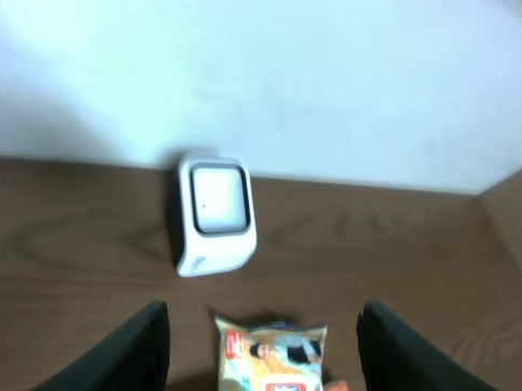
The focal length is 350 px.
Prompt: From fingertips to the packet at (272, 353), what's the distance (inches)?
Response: Around 11.7 inches to the packet at (272, 353).

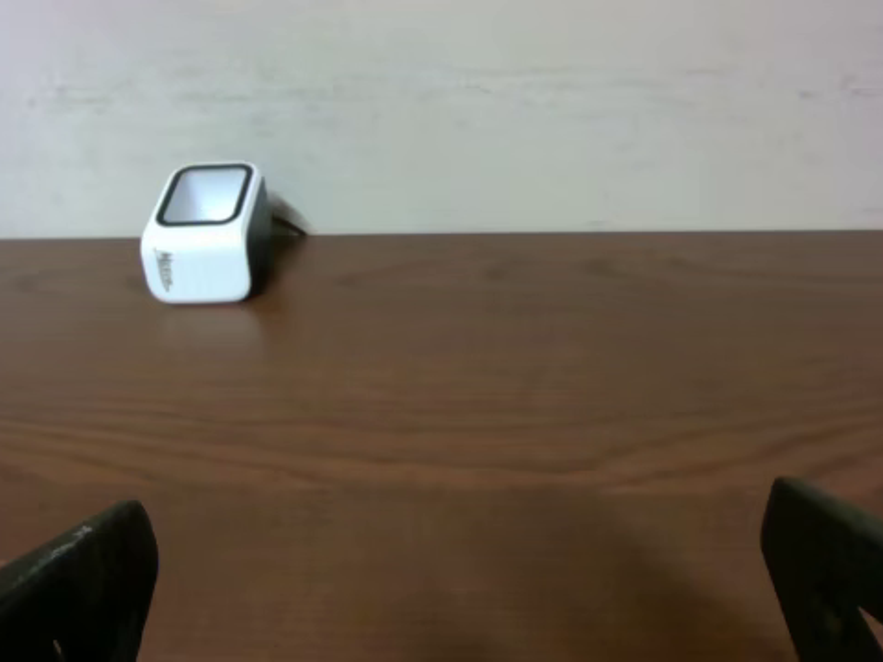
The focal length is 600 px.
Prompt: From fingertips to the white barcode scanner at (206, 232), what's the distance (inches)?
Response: Around 17.4 inches to the white barcode scanner at (206, 232).

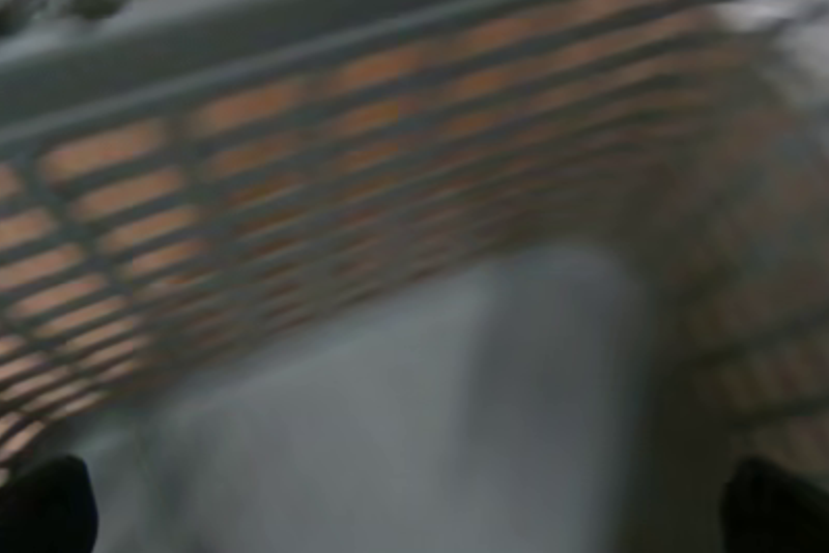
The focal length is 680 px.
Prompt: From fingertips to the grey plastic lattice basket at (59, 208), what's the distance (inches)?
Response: Around 5.1 inches to the grey plastic lattice basket at (59, 208).

